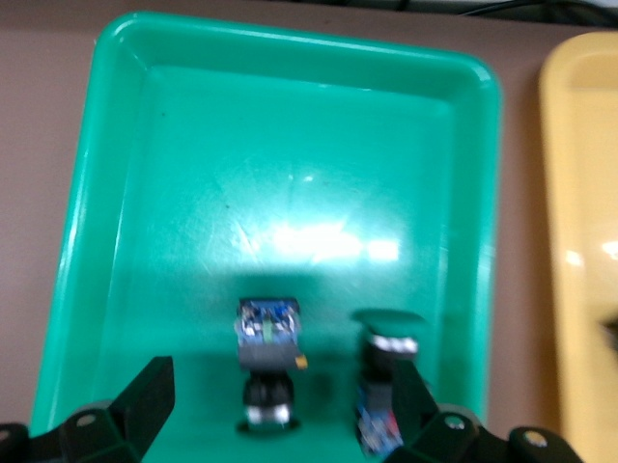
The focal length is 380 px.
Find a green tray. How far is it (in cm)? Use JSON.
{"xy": [258, 161], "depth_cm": 24.6}
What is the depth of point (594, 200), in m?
0.26
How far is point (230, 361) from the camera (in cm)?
23.3
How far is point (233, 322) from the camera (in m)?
0.23
